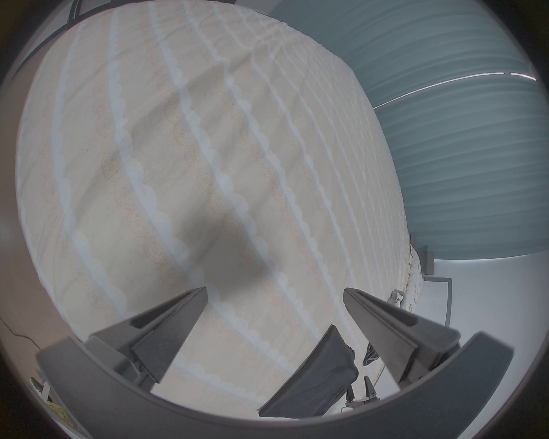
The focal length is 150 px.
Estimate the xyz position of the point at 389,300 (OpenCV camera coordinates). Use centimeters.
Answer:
(53.4, 37.4, 52.7)

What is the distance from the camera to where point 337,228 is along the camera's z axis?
0.27 m

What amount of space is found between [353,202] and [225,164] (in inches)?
11.64

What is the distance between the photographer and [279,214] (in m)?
0.19

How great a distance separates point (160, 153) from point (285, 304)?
232mm

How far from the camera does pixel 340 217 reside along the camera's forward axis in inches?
11.17

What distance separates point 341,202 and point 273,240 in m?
0.19

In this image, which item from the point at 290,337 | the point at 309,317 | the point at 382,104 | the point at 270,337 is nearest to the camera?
the point at 270,337

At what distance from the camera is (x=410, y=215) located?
1.18 meters

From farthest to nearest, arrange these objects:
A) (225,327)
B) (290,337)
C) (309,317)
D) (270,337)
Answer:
(309,317), (290,337), (270,337), (225,327)

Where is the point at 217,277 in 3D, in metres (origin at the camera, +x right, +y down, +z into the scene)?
(-0.058, 0.059, 0.139)

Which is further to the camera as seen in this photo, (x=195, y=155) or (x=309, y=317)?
(x=309, y=317)

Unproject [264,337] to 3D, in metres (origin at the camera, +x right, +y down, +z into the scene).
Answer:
(-0.013, 0.156, 0.165)

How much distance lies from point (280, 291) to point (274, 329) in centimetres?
5.6

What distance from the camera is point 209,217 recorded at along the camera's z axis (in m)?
0.14

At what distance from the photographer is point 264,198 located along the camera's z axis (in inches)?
7.05

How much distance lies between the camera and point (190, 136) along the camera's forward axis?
12.9 cm

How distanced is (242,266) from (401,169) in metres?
1.59

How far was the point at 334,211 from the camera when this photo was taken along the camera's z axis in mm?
271

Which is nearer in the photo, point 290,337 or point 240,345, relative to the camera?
point 240,345

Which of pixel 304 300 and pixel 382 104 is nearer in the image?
pixel 304 300

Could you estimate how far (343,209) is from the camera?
0.29m

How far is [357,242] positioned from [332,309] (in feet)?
0.53
